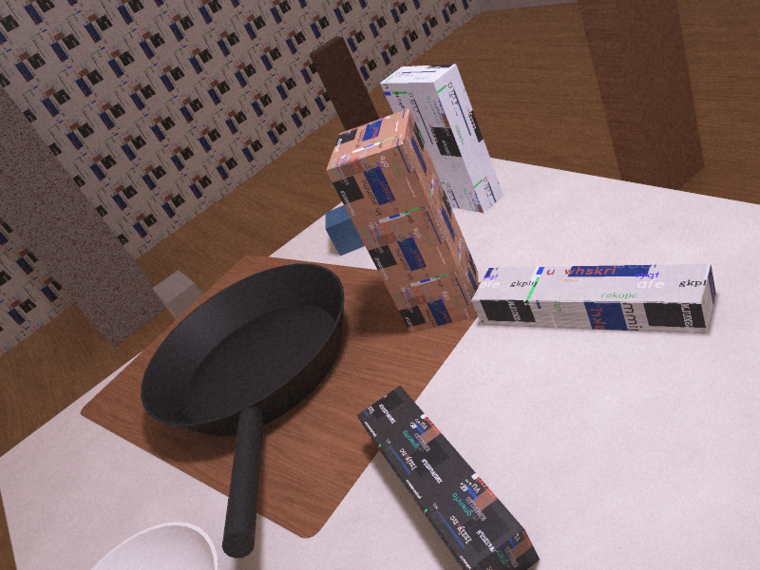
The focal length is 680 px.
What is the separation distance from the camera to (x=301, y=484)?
1.895 ft

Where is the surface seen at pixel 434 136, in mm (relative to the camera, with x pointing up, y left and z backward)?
(169, -62, -769)

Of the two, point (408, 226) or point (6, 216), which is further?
point (6, 216)

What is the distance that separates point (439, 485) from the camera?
0.471 m

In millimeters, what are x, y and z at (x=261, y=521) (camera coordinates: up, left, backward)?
(-196, 98, -564)

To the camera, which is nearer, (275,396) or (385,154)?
(385,154)

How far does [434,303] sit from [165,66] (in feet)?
10.276

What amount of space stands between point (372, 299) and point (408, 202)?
191 millimetres

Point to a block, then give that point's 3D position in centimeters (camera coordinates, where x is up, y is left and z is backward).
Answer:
(342,231), at (6.7, 4.7, -84.1)

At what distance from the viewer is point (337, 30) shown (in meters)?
3.860

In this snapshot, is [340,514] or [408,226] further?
[408,226]

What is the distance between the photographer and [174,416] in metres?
0.694

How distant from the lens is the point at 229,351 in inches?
30.82

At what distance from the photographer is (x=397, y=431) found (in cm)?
52.8

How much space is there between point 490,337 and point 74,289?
2442 millimetres

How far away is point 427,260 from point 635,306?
183 mm

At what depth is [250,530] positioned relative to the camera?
468mm

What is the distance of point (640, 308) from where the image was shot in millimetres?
539
